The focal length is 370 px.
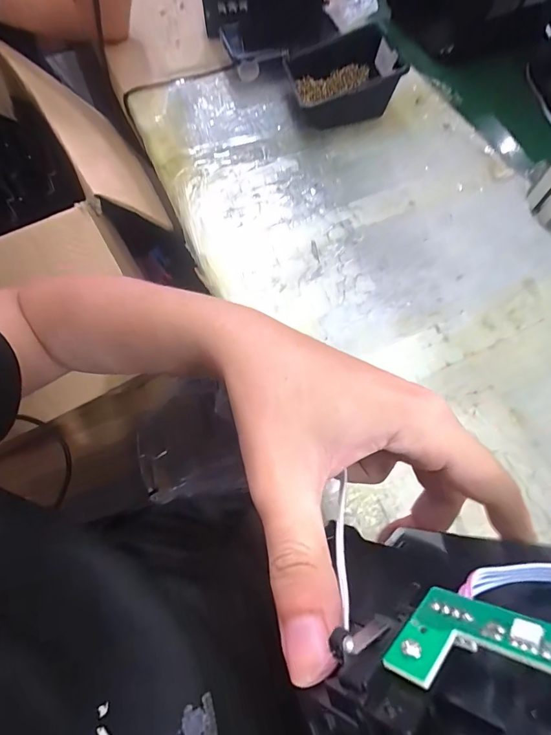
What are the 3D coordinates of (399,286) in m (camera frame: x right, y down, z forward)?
(0.135, -0.089, 0.405)

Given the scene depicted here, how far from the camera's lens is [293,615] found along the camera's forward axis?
112mm

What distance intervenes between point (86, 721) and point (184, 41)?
81.6 centimetres

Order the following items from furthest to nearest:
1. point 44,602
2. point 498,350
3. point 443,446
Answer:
1. point 498,350
2. point 44,602
3. point 443,446

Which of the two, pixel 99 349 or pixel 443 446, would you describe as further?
pixel 99 349

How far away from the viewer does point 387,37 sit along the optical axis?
476mm

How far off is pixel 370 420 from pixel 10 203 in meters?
0.573

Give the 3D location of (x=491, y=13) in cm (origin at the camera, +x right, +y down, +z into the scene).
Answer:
(29.4, -48.2, 50.6)

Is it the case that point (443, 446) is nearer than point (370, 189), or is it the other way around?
point (443, 446)

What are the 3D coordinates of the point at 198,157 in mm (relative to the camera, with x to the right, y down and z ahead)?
(-102, -276, 488)

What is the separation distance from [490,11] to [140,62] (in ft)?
1.609

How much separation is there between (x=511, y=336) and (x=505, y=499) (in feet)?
0.983

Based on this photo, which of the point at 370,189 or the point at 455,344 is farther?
the point at 370,189

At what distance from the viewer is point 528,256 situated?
0.420m

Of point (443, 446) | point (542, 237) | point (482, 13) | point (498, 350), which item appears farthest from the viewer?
point (482, 13)

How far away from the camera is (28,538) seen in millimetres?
208

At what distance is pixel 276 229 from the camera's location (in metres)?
0.429

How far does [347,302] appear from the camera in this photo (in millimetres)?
401

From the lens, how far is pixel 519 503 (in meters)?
0.137

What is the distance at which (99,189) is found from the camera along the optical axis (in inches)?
16.05

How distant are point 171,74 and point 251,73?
12.2cm

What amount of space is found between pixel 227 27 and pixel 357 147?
11.13 inches

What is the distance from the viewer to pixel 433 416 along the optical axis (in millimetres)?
138
